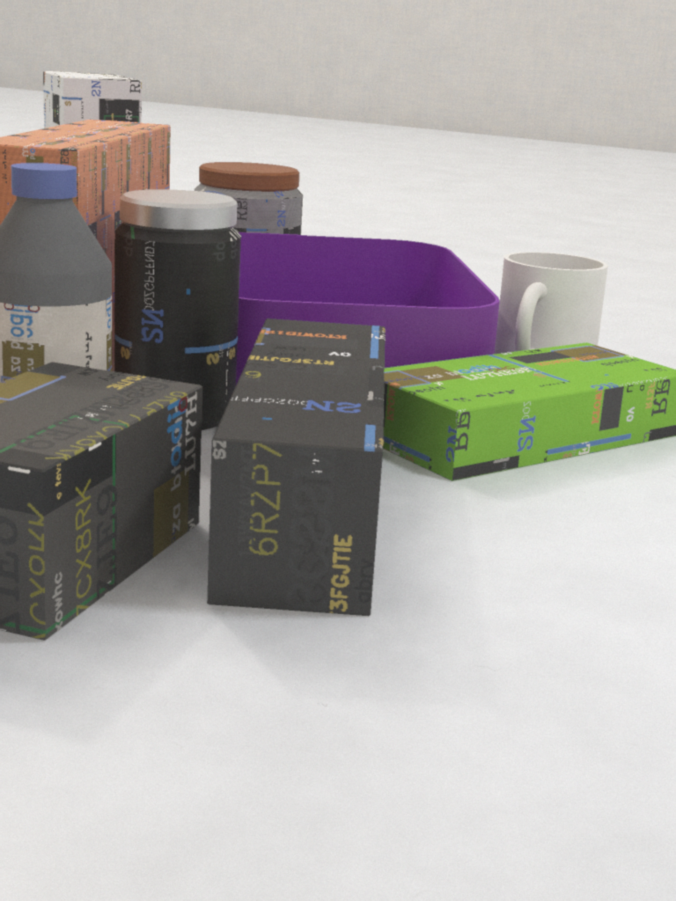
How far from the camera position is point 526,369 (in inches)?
28.26

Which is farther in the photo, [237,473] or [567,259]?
[567,259]

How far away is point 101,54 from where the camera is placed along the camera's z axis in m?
3.76

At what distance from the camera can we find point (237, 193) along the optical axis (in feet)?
3.23

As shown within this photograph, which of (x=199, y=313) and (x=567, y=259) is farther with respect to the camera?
(x=567, y=259)

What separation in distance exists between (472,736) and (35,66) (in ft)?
12.68

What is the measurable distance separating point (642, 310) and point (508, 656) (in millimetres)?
709

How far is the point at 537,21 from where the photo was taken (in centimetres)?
307.9

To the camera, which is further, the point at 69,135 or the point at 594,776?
the point at 69,135

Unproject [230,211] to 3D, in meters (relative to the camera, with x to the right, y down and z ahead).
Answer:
(-0.058, -0.129, 0.669)

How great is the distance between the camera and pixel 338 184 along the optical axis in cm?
191.7

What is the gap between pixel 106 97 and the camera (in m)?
0.96

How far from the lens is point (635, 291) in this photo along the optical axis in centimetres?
119.2

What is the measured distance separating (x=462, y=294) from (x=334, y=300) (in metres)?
0.14

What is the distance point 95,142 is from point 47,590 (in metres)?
0.32

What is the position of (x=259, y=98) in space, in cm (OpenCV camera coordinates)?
(-22.4, -100.5, 352.8)

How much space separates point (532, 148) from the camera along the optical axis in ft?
9.40
